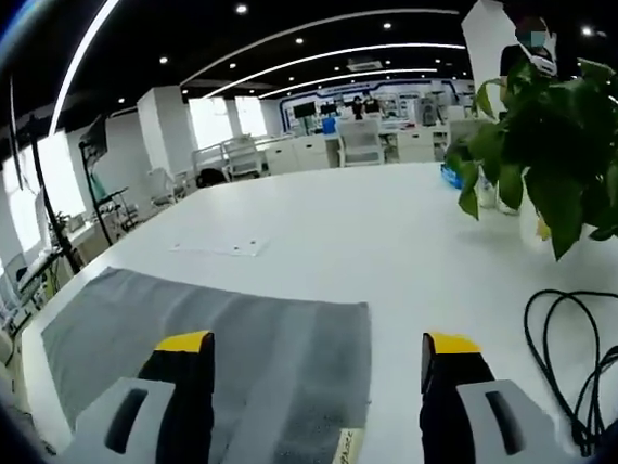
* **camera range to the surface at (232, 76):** 451 cm
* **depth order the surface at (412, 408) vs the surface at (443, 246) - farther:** The surface at (443, 246)
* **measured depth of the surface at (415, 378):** 15 cm
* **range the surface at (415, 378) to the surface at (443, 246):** 22 cm
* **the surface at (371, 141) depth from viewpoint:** 236 cm
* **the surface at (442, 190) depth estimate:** 51 cm
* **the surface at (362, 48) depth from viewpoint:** 372 cm
